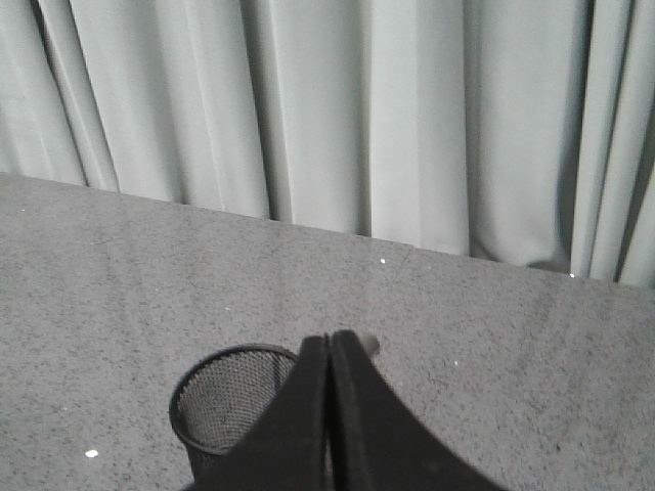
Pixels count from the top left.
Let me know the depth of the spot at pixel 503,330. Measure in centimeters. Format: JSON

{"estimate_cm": 49.8}

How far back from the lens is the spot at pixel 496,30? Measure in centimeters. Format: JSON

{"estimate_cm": 53.4}

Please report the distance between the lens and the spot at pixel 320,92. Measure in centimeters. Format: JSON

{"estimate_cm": 61.1}

